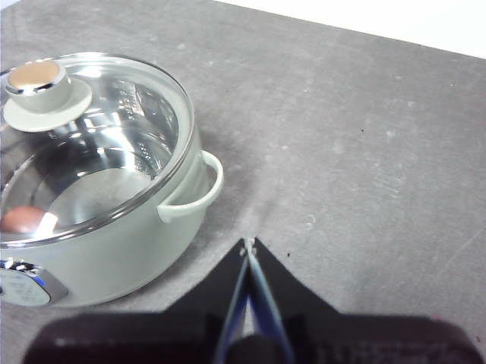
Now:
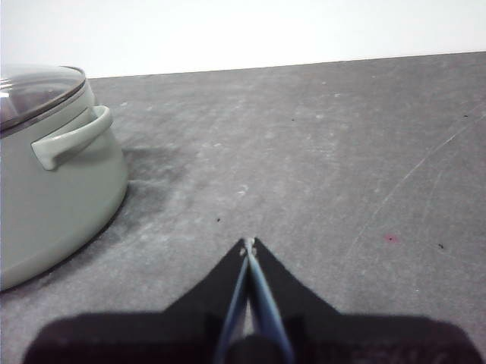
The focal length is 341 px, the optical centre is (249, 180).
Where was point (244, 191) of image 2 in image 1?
[312, 224]
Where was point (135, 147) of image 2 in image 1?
[202, 127]
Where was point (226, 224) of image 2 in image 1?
[296, 261]
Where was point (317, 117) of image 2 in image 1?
[388, 134]
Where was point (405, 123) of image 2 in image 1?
[473, 172]
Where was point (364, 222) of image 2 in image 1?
[418, 294]
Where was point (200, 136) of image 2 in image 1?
[267, 128]
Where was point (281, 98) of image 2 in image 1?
[351, 90]
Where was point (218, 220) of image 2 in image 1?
[288, 255]
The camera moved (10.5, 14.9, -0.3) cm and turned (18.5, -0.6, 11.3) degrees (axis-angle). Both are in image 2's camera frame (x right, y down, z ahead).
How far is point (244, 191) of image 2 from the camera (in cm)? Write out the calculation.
Same point in image 1: (312, 224)
Lens distortion: small
With the camera's turn undone = (312, 224) rotated by (-18.5, 0.6, -11.3) degrees = (342, 329)
Parallax in y = 329 - 191 = 138 px
Pixels from centre = 329 - 180 = 149 px
Depth = (focal length * move down - pixels from centre * move ahead) / parallax = (341 * 14.9 - 149 * (-0.3)) / 138 = (5080.9 - (-44.7)) / 138 = 5125.6 / 138 = 37.1 cm
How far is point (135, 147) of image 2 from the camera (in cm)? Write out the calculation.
Same point in image 1: (202, 127)
Lens distortion: small
With the camera's turn undone = (202, 127) rotated by (-18.5, 0.6, -11.3) degrees = (207, 247)
Parallax in y = 247 - 147 = 100 px
Pixels from centre = 247 - 180 = 67 px
Depth = (focal length * move down - pixels from centre * move ahead) / parallax = (341 * 14.9 - 67 * (-0.3)) / 100 = (5080.9 - (-20.1)) / 100 = 5101 / 100 = 51.0 cm
